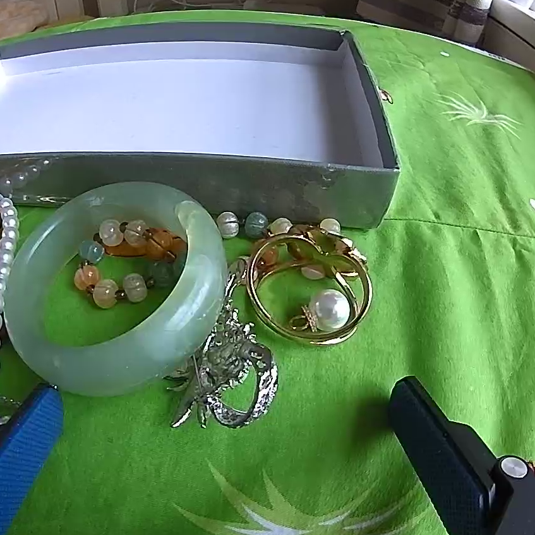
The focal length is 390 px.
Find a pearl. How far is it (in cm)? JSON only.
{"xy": [331, 309], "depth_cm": 12.4}
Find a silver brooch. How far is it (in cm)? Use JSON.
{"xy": [230, 352], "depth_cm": 11.1}
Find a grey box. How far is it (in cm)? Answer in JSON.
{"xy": [268, 119], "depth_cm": 20.4}
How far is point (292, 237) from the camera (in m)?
0.140
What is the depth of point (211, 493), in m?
0.099
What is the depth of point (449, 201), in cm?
16.7
